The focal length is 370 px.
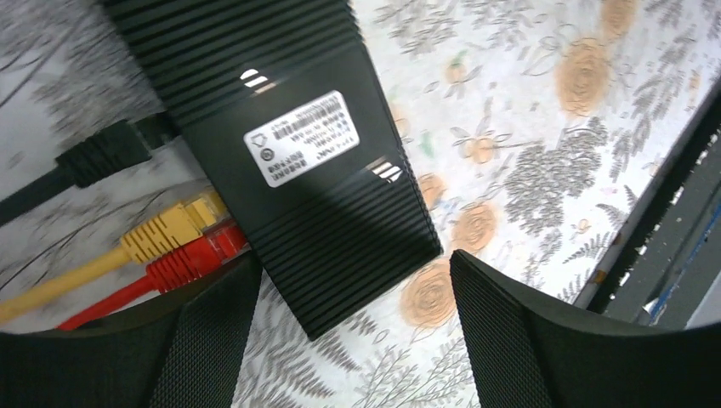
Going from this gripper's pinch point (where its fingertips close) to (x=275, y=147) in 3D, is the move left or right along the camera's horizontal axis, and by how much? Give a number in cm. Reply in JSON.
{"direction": "left", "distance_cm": 2.6}

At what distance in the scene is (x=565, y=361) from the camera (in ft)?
0.22

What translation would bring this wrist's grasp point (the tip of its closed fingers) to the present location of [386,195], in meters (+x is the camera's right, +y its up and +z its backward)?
(0.011, 0.023, 0.008)

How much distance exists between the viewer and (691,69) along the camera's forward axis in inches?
9.52

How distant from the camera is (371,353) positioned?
189 mm

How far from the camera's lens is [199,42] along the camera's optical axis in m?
0.10

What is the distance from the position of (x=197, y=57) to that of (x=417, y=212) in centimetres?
9.4

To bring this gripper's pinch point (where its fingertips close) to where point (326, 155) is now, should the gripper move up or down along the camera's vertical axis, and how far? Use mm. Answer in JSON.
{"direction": "up", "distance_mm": 37}

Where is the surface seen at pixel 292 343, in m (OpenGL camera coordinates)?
(-0.033, -0.063, -0.169)

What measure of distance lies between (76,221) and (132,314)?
65 millimetres

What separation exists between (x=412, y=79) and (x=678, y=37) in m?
0.20

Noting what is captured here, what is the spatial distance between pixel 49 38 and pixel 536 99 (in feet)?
0.67

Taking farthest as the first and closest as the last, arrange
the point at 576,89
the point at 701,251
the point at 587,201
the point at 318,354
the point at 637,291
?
the point at 701,251 > the point at 637,291 > the point at 587,201 > the point at 576,89 > the point at 318,354

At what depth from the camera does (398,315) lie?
0.19 meters

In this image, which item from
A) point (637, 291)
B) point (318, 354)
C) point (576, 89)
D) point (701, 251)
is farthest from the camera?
point (701, 251)

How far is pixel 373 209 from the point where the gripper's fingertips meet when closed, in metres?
0.02

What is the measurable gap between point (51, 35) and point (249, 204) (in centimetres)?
7.7

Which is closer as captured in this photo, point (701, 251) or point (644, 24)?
point (644, 24)

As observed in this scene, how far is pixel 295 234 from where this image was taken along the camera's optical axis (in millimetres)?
130

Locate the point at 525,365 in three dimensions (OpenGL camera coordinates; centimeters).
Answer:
(3.7, -3.6, -8.2)

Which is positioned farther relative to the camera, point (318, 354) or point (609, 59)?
point (609, 59)

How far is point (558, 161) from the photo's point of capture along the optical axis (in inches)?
8.30

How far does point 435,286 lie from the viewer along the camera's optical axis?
196 millimetres

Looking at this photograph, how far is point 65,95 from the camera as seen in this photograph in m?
0.11

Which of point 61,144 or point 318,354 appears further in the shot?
point 318,354

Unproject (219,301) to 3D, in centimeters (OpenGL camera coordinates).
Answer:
(-4.0, -2.7, -10.3)

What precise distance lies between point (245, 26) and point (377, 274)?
99 millimetres
